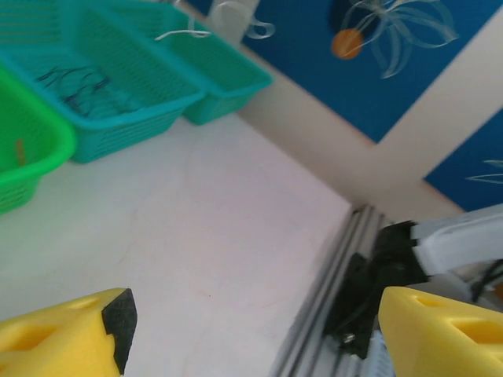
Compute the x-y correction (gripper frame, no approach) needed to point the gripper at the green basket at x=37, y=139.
left: 25 centimetres, then down: 3 centimetres
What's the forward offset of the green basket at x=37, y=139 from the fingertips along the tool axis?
roughly 27 centimetres
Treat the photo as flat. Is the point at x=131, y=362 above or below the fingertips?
below
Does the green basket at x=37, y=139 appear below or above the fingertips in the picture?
above
